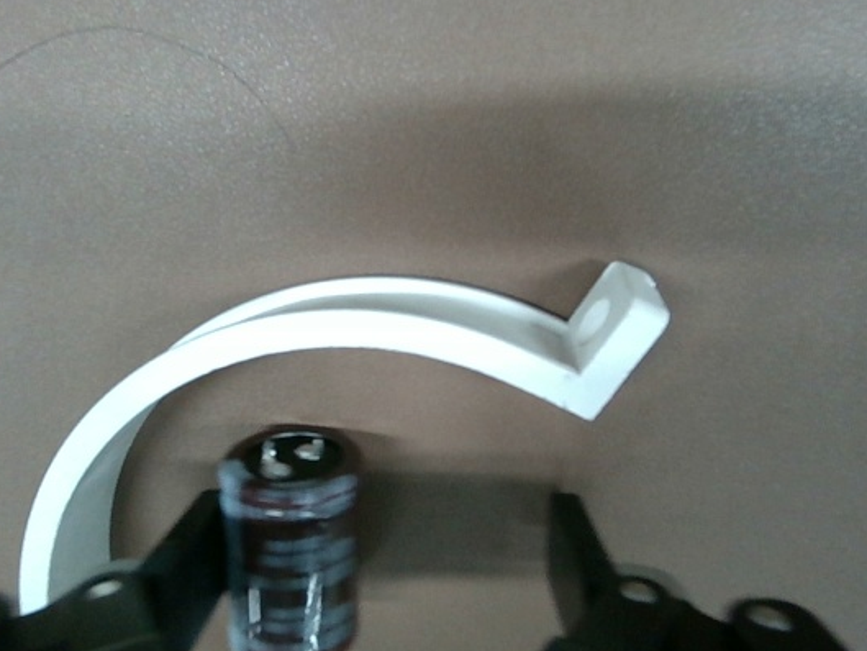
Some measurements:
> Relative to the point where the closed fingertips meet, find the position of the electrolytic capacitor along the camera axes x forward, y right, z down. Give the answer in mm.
[-33, -17, -9]
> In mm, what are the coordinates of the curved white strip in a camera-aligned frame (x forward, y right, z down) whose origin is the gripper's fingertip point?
[-47, 4, -58]
